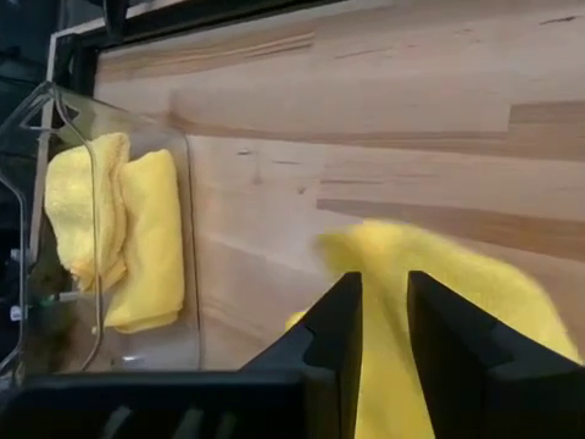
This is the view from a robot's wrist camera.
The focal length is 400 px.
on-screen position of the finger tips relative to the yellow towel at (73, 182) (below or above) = below
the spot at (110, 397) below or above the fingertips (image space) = below
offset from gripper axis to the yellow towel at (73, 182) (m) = 0.264 left; 0.038 down
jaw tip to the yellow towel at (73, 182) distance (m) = 0.367
